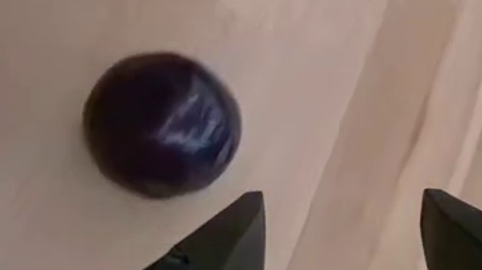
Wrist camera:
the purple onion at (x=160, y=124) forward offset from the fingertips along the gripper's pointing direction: 8 centimetres
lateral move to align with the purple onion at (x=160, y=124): left: 7 centimetres
